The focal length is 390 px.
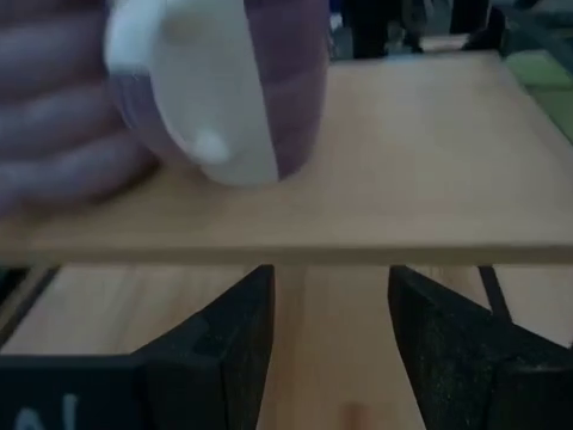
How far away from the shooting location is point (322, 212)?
162 mm

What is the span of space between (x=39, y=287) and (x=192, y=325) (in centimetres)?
34.5

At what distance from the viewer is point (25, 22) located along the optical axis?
0.14m

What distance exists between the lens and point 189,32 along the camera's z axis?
0.407ft

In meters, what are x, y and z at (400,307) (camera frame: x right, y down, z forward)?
(0.029, 0.023, 0.095)

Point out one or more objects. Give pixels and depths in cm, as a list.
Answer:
- purple mug (219,84): 13.7 cm

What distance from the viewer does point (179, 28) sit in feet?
0.40

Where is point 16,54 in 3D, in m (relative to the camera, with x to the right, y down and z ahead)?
(-0.096, -0.057, 0.141)

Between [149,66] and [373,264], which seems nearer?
[149,66]

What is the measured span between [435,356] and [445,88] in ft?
0.66

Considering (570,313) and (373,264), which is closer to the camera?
(373,264)

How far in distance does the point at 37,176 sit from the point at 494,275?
0.998 feet

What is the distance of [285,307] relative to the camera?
300 millimetres

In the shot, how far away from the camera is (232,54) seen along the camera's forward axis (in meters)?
0.13

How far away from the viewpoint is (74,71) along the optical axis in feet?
0.50

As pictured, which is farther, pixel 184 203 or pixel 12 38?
pixel 184 203

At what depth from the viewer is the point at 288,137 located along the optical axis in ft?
0.53

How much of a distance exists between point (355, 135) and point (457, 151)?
5.2 centimetres
